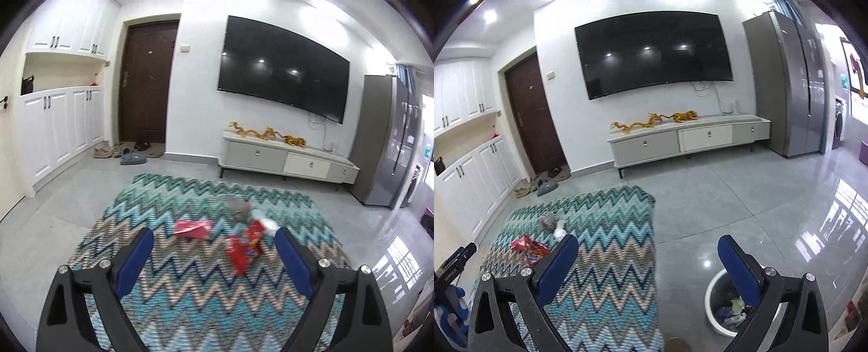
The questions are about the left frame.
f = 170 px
The flat red packet at (193, 229) sits 30.2 cm from the camera.
Seen from the camera, of the zigzag rug at (168, 271) and the brown door at (147, 79) the further one is the brown door.
